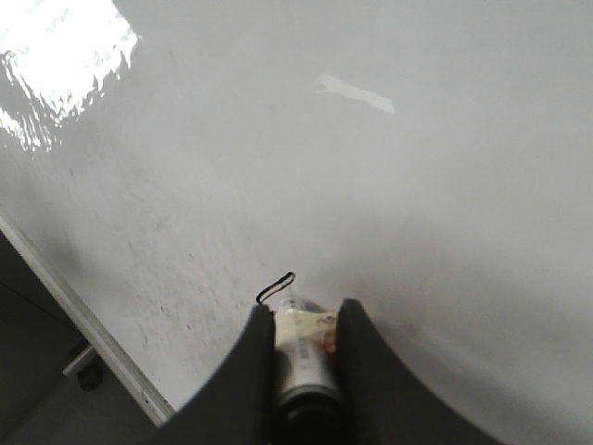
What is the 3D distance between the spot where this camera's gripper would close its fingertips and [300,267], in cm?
9.1

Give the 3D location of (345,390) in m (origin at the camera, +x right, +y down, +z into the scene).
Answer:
(0.007, 0.029, 0.074)

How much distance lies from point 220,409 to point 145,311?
0.247 metres

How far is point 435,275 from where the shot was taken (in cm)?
16.7

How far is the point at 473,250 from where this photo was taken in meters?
0.157

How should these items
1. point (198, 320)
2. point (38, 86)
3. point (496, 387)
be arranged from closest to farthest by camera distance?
1. point (496, 387)
2. point (198, 320)
3. point (38, 86)

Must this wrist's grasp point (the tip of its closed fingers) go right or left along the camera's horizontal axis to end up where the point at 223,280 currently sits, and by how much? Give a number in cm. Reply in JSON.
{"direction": "left", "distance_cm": 4.2}

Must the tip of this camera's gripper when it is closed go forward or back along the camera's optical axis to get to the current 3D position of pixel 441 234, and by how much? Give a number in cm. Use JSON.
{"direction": "forward", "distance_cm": 4.6}

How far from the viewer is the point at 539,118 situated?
0.140 meters

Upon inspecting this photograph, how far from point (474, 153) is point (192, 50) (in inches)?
6.00

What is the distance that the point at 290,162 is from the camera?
202mm

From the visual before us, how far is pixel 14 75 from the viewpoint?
381 mm

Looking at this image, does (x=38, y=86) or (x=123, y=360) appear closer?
(x=123, y=360)

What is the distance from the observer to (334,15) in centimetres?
17.8

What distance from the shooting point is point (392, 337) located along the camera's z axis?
18.3cm

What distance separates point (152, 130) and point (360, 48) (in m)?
0.143

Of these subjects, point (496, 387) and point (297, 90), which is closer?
point (496, 387)

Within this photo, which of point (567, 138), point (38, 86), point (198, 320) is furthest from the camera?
point (38, 86)

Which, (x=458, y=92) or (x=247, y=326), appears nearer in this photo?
(x=247, y=326)

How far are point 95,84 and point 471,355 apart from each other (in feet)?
0.886

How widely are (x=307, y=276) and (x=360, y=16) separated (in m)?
0.110

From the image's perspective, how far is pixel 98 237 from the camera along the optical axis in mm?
323

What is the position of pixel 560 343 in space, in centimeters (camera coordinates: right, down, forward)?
(8.2, 4.1, 14.5)

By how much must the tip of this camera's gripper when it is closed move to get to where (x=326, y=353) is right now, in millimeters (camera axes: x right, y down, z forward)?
(5, -3, -24)

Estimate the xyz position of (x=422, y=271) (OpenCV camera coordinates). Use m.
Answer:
(0.046, 0.022, 0.170)

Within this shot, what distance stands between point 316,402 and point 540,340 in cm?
10.2

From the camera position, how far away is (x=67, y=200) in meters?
0.347
